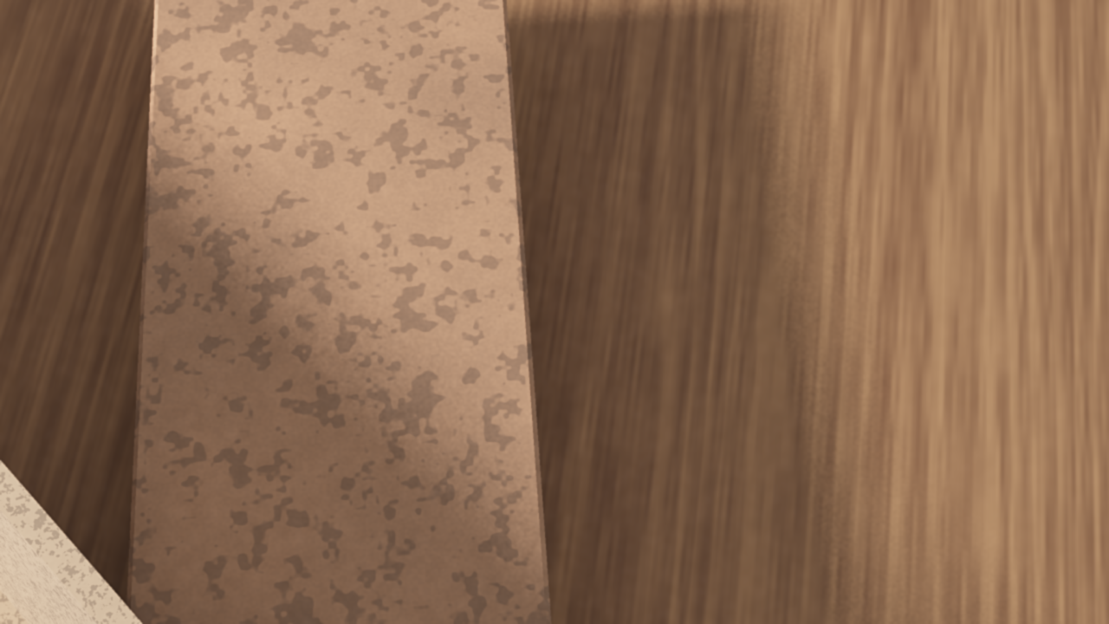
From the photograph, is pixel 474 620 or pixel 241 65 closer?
pixel 474 620

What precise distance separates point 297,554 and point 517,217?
0.244 ft

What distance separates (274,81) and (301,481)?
8.3cm

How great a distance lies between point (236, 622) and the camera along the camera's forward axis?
319mm

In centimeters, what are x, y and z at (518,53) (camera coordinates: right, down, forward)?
(-0.7, -5.3, 41.9)

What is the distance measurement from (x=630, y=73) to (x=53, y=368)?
0.130 m

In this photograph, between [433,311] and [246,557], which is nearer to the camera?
[246,557]

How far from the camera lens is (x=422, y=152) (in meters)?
0.368

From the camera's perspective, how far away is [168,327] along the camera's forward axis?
347mm

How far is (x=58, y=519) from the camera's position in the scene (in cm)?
36.1

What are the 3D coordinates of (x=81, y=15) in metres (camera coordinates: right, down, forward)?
(-0.098, -0.062, 0.422)

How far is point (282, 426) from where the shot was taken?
338 mm

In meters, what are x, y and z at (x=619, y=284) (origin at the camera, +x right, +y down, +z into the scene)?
(0.012, -0.005, 0.389)

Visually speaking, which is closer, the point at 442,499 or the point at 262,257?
the point at 442,499

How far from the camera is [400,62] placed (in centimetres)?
37.8

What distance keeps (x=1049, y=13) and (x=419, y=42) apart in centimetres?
13.7

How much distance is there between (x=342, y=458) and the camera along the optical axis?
335mm

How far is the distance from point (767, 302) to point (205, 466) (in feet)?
0.377

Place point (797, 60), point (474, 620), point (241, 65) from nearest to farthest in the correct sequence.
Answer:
point (474, 620) < point (241, 65) < point (797, 60)

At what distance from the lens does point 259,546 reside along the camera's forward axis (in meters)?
0.326

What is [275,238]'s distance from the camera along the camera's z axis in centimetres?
35.7

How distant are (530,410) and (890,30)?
13.4 centimetres

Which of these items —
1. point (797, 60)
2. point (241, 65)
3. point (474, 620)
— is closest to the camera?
point (474, 620)
